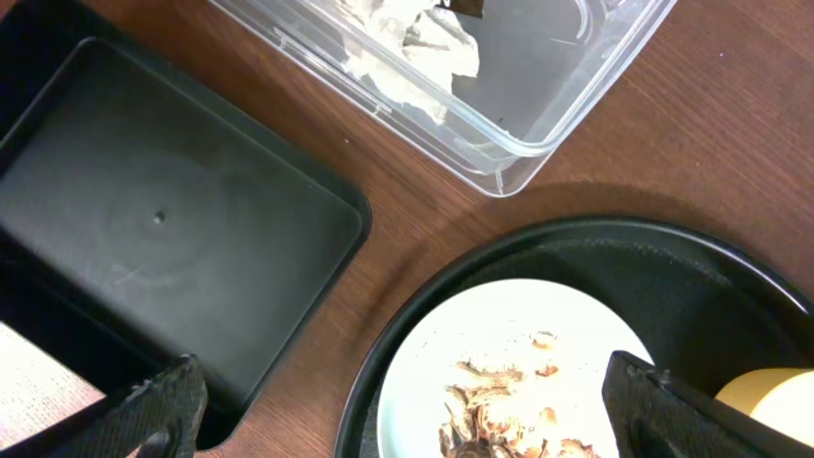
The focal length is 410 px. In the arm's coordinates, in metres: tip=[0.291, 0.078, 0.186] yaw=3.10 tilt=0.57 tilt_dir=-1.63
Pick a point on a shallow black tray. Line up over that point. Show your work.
Shallow black tray: at (167, 216)
Spot straight below the gripper: (404, 311)
Offset right in the image ≈ -0.168 m
Offset up in the image ≈ 0.063 m
Image right, in the arm's axes = (cos(yaw), sin(yaw)) = (cos(3.10), sin(3.10)) = (-0.999, 0.042)
Image up, in the arm's axes = (-sin(yaw), cos(yaw)) = (-0.042, -0.999)
Move = offset right · image right + offset up · image up = -0.168 · (-0.999, 0.042) + 0.063 · (-0.042, -0.999) = (0.165, -0.070) m
Goal = tip + move = (0.291, 0.078) + (0.165, -0.070) = (0.456, 0.008) m
Length of the move = √(0.165² + (-0.070)²) = 0.179 m
Lined up before the move (within 0.02 m)? 0.179 ≥ 0.02, so no
